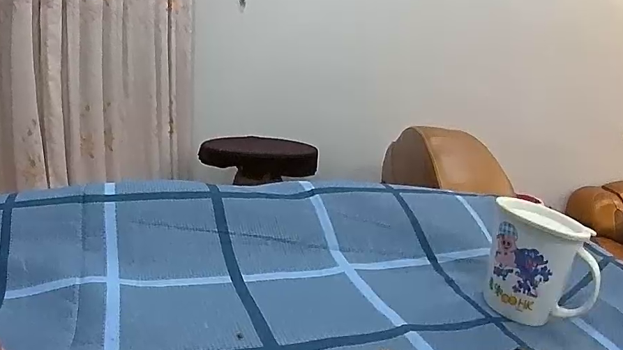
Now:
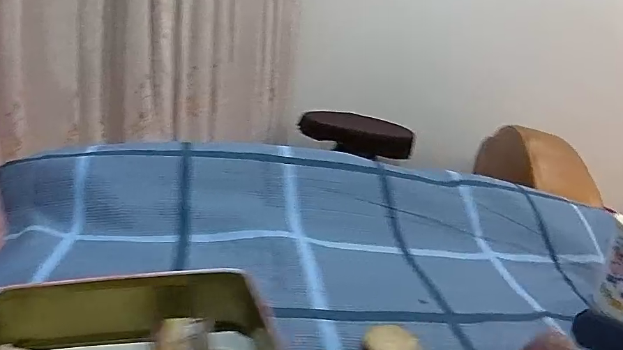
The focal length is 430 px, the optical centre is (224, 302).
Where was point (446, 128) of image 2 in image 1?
[350, 138]
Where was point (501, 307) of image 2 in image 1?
[346, 329]
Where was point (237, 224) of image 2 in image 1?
[52, 274]
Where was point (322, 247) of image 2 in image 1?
[136, 288]
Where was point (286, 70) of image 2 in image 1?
[185, 100]
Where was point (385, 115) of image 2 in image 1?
[287, 134]
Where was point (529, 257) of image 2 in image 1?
[398, 263]
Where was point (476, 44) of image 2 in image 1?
[375, 52]
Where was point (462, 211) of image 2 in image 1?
[313, 224]
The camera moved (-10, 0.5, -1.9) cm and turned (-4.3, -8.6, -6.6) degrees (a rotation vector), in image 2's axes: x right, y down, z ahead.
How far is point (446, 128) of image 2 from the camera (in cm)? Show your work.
Match in image 1: (350, 138)
Lens distortion: too large to triangulate
Estimated depth ≈ 212.8 cm
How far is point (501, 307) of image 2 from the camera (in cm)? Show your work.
Match in image 1: (346, 329)
Lens distortion: too large to triangulate
Estimated depth ≈ 30.5 cm
